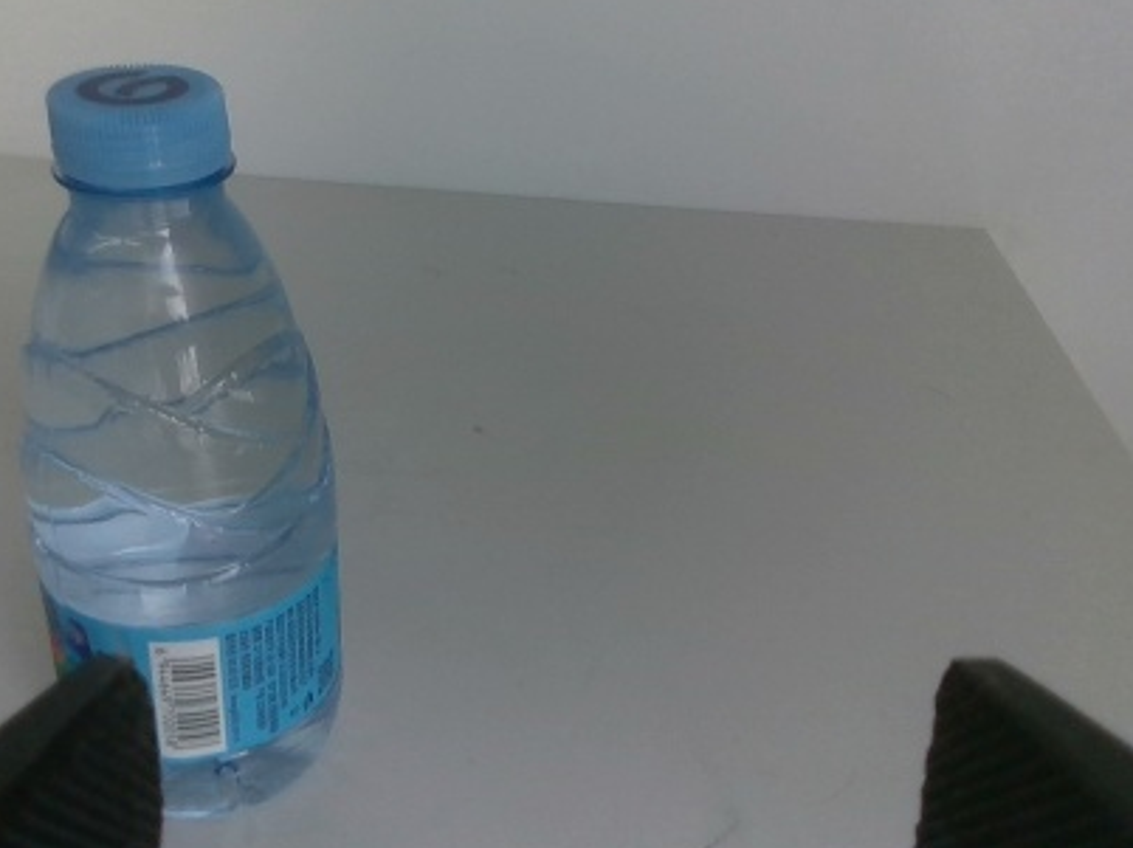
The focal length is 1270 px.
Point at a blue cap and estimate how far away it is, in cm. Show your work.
Pixel: (139, 133)
Endpoints: (51, 140), (224, 115)
Span in the image = √((224 − 51)² + (140 − 115)²) = 175 px
Actual span ≈ 2.9 cm
Depth = focal length × actual span / span in the image = 1270 × 2.9 / 175 = 21.0 cm
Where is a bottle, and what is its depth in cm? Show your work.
Pixel: (178, 446)
Endpoints: (22, 448), (326, 434)
Span in the image = √((326 − 22)² + (448 − 434)²) = 304 px
Actual span ≈ 6.1 cm
Depth = focal length × actual span / span in the image = 1270 × 6.1 / 304 = 25.5 cm
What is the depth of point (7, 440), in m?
0.432
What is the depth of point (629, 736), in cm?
32.6
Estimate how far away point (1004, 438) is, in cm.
47.0
